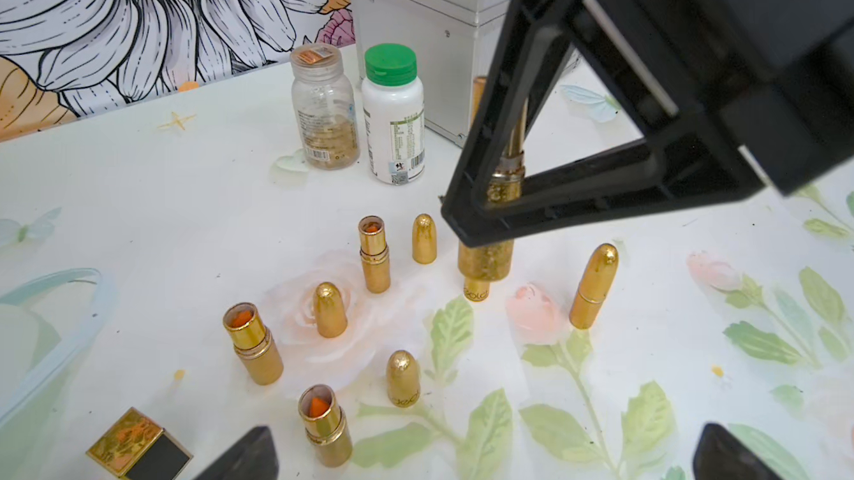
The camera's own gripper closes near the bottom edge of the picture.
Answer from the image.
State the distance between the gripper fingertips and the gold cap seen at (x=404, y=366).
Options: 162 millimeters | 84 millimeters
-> 162 millimeters
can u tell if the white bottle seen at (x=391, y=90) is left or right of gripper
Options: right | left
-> left
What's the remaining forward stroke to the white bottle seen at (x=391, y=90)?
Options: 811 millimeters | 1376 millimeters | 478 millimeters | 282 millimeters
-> 282 millimeters
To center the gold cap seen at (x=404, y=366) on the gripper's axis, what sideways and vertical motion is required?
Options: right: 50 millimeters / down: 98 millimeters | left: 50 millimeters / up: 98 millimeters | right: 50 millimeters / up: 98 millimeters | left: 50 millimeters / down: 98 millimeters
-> left: 50 millimeters / down: 98 millimeters
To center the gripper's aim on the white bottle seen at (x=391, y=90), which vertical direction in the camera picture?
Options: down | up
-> up
